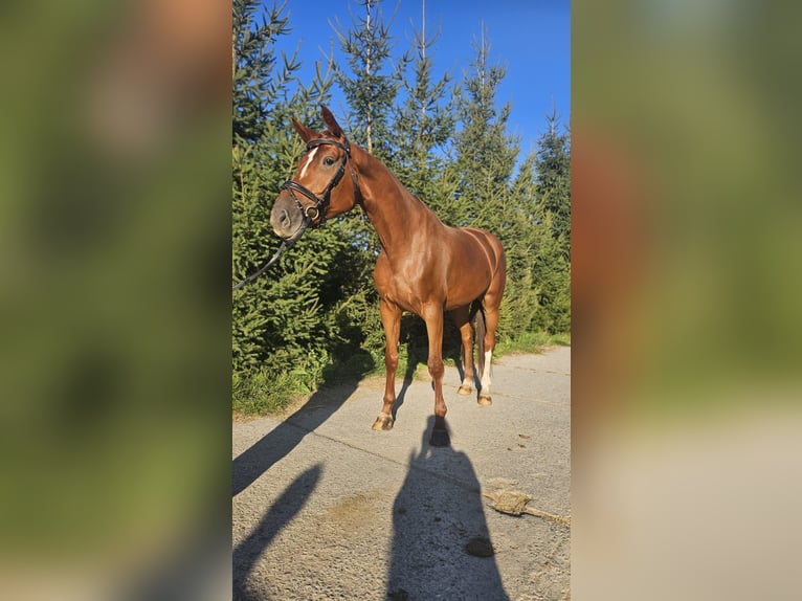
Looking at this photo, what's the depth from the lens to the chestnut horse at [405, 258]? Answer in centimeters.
The depth of the chestnut horse at [405, 258] is 298.2 centimeters.
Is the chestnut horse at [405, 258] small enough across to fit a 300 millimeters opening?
No
